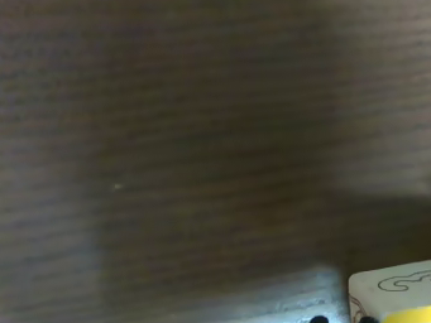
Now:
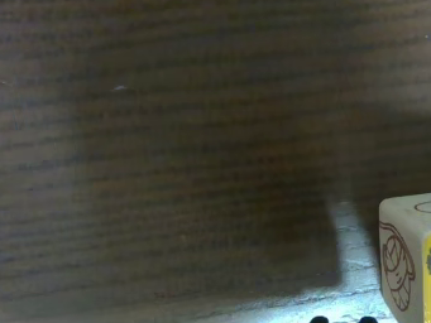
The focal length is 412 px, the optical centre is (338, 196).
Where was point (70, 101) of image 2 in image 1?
[73, 200]
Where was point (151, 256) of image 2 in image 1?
out of view
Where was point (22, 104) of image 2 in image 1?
[31, 204]
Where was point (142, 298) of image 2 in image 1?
out of view
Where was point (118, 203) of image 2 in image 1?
[113, 287]
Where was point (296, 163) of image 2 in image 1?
[273, 244]
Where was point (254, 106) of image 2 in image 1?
[235, 197]
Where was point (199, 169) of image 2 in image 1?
[186, 254]
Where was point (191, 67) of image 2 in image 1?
[179, 166]
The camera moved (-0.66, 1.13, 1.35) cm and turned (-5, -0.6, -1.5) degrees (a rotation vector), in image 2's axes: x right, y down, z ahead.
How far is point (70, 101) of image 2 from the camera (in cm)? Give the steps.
In image 1: (73, 200)
Lens distortion: too large to triangulate
Depth by eye ~ 8.9 cm
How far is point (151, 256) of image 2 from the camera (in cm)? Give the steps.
In image 1: out of view, so can't triangulate
Depth by eye ~ 9.9 cm
